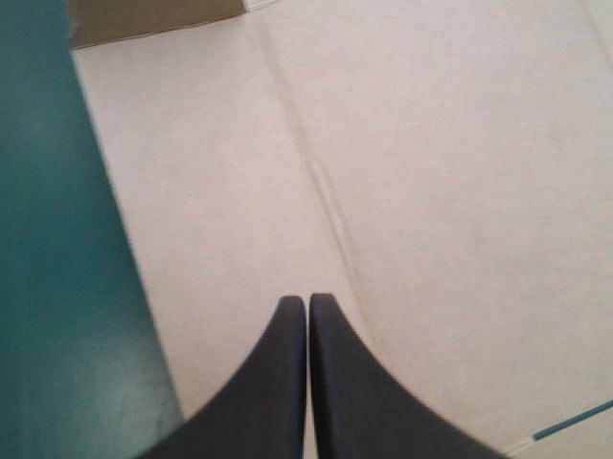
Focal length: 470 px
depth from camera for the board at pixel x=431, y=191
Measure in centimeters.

26.8 cm

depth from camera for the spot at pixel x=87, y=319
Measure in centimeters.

26.3 cm

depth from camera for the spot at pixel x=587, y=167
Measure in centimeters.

26.7 cm

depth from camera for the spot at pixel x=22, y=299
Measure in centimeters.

26.6 cm

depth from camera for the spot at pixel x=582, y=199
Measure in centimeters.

26.5 cm

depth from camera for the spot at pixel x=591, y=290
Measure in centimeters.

25.8 cm

